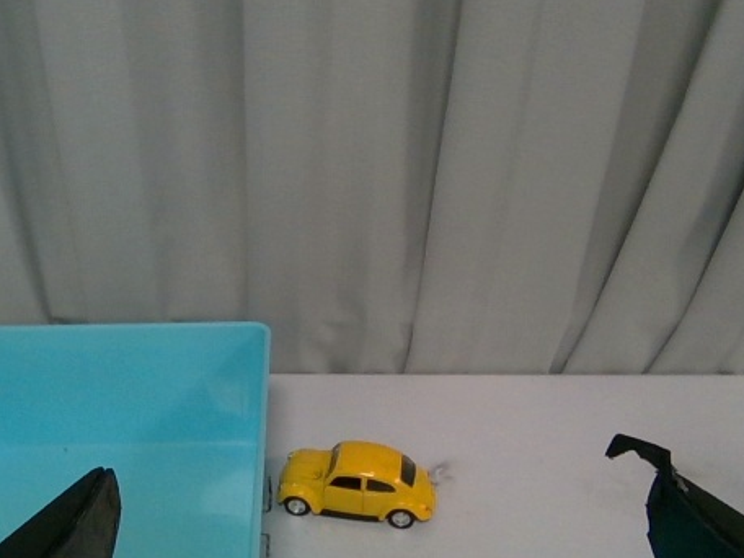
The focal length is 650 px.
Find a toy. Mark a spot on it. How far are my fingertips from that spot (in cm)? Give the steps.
Where the fingertips would meet: pixel (368, 473), depth ~ 10.2 cm
Toy: pixel (361, 480), depth ~ 42.1 cm
Ahead = object depth - fingertip depth = 42.1 - 10.2 = 31.9 cm
Right of the fingertips ~ 2.4 cm
Down from the fingertips ~ 7.2 cm
Distance = sqrt(ahead**2 + right**2 + down**2) = sqrt(31.9**2 + 2.4**2 + 7.2**2) = 32.8 cm
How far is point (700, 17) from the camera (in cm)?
41.8
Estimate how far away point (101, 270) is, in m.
0.511
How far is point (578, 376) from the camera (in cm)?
59.2
